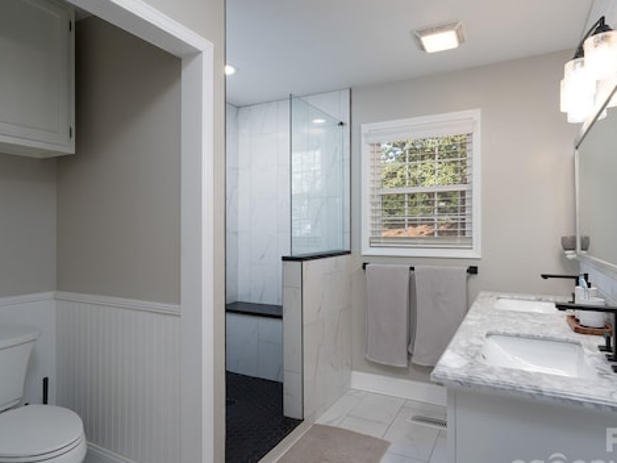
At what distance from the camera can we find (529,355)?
5.21 feet

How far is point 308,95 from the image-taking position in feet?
11.2

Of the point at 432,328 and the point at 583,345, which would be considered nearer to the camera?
the point at 583,345

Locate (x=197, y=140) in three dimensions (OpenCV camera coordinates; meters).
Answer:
(-0.48, -0.40, 1.73)

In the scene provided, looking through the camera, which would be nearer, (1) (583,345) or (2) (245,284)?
(1) (583,345)

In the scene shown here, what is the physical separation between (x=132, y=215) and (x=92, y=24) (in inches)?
45.0

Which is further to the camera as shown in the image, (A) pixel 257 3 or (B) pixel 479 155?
(B) pixel 479 155

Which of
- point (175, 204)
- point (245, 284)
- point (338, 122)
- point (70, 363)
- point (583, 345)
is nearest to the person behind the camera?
point (583, 345)

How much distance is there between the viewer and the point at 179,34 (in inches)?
63.3

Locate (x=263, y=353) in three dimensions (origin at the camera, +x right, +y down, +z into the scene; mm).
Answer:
(-376, 1031, 3351)

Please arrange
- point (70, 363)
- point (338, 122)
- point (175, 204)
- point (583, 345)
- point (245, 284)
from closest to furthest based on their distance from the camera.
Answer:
point (583, 345), point (175, 204), point (70, 363), point (338, 122), point (245, 284)

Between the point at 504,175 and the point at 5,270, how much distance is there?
122 inches

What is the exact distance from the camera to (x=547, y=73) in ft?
8.27

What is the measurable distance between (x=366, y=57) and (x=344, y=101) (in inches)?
26.4

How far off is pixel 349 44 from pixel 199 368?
2.05 m

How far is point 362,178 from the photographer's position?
10.4ft

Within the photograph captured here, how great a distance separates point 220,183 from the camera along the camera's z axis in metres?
1.84

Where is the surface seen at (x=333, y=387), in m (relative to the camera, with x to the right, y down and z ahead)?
(0.19, 1.17, 2.96)

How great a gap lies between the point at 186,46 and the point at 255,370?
263cm

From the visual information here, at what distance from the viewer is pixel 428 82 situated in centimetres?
291

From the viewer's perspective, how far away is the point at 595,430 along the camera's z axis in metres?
1.02

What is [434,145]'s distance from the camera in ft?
9.69

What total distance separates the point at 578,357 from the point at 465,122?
1.85m
